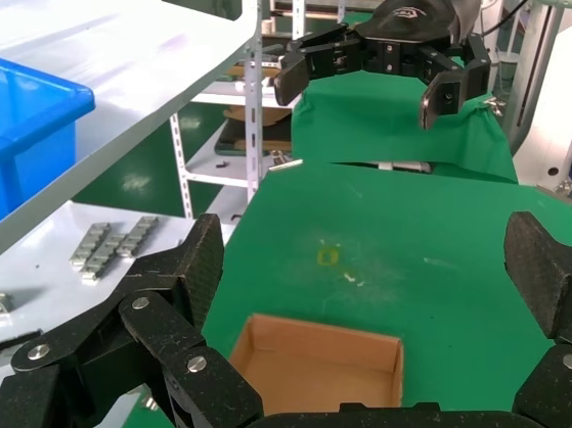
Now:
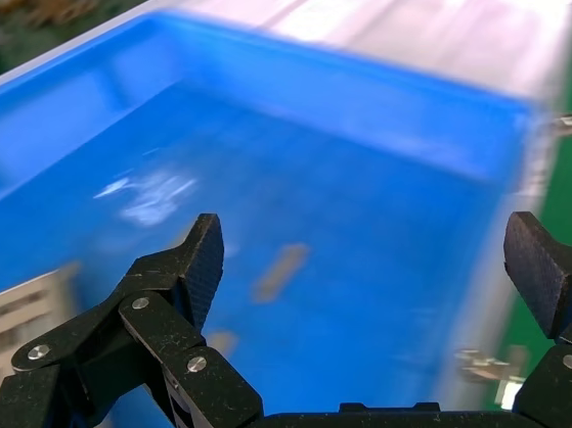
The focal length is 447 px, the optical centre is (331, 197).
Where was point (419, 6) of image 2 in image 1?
[102, 33]
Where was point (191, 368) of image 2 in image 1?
on the gripper
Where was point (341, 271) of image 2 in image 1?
out of view
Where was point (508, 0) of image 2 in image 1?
[186, 39]
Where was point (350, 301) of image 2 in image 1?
out of view
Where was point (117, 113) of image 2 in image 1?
out of view
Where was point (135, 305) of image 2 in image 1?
on the gripper
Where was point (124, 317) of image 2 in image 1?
on the gripper
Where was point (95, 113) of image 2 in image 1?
out of view
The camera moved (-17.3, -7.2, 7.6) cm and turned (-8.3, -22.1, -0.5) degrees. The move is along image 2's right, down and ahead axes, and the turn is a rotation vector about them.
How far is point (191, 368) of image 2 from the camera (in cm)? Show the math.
Match in image 1: it moves with the camera, so can't triangulate
Depth ≈ 8.3 cm
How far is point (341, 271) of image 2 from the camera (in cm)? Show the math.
Match in image 1: out of view, so can't triangulate
Depth ≈ 27.5 cm
